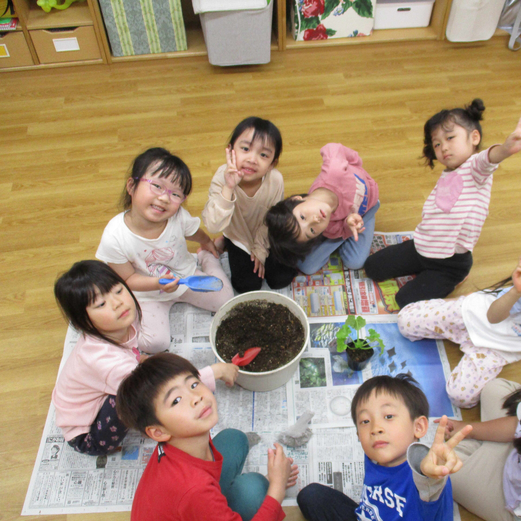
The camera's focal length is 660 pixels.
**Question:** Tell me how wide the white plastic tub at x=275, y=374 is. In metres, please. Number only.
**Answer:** 0.27

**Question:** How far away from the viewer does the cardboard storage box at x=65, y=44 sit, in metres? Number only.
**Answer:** 2.76

